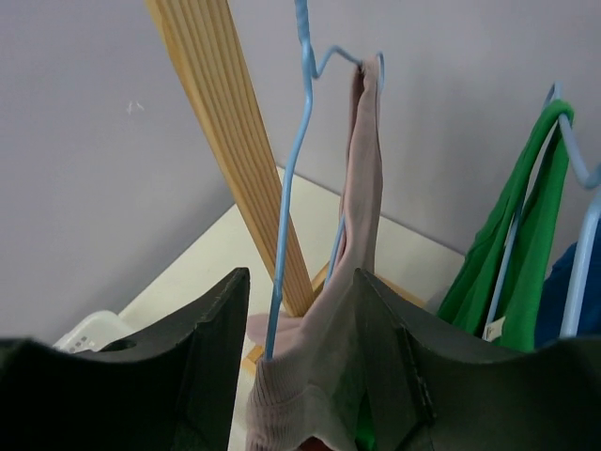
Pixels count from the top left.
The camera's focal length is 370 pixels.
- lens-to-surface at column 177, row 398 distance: 0.067m.
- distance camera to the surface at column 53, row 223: 0.551m.
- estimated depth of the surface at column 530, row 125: 0.406m.
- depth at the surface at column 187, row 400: 0.072m.
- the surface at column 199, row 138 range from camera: 0.694m.
